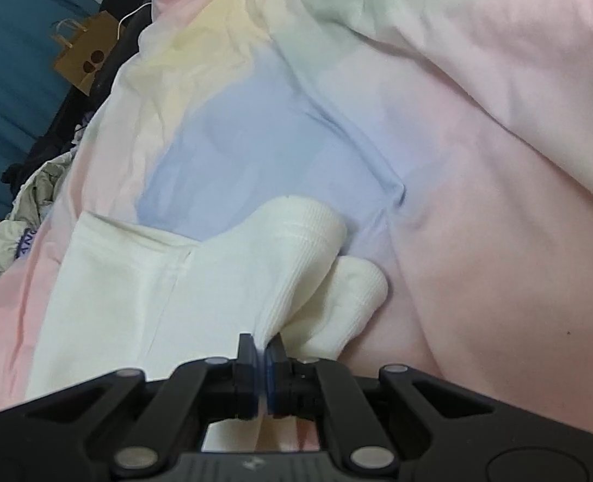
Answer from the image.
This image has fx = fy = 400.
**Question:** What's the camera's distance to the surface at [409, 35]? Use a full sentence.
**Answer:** The depth of the surface at [409, 35] is 19.5 centimetres.

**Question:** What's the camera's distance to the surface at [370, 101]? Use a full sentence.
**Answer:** The depth of the surface at [370, 101] is 22.2 centimetres.

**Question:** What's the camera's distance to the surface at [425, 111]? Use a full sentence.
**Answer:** The depth of the surface at [425, 111] is 19.7 centimetres.

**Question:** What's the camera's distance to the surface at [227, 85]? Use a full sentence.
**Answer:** The depth of the surface at [227, 85] is 32.7 centimetres.

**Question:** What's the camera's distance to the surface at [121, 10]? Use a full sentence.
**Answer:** The depth of the surface at [121, 10] is 116.4 centimetres.

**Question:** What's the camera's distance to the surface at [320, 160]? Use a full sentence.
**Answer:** The depth of the surface at [320, 160] is 23.2 centimetres.

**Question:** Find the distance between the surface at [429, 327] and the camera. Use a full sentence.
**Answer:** The surface at [429, 327] lies at roughly 15.1 centimetres from the camera.

